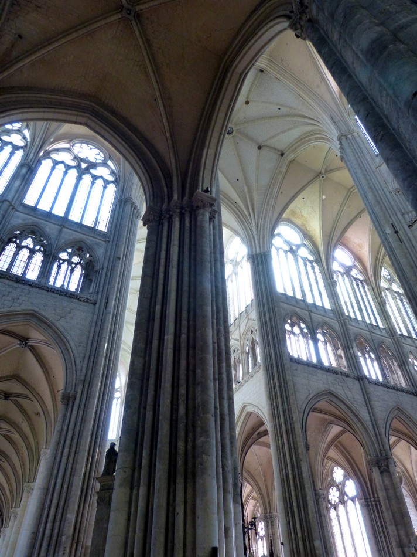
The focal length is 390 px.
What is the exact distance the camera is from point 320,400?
1441 cm

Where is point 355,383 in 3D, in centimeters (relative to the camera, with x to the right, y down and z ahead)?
(589, 418, 1566)

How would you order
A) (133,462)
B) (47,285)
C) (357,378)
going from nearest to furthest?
1. (133,462)
2. (47,285)
3. (357,378)

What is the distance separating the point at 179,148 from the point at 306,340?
10029 millimetres

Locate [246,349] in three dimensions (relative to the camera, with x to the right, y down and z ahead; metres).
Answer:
(1.69, 3.14, 17.25)

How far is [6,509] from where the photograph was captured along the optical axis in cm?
2220

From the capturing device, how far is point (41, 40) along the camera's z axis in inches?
359

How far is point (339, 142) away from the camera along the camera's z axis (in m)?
12.6

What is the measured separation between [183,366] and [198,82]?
7.46 meters

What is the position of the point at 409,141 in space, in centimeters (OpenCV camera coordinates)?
(188, -128, 365)

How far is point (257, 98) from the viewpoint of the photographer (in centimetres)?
1612

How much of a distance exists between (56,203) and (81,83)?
538cm

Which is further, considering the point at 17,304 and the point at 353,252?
the point at 353,252

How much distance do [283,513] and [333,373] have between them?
619 centimetres

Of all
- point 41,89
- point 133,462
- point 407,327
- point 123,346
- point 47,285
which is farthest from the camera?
point 123,346

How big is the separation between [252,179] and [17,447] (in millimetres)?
16394

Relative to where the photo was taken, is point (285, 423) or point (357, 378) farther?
point (357, 378)

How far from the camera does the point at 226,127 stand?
10.2 m

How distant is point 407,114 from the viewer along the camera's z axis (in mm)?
3434

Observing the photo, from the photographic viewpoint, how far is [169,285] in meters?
7.41

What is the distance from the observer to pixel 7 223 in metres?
12.3

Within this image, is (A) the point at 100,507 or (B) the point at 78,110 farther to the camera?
(B) the point at 78,110

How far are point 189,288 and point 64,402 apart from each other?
17.0ft
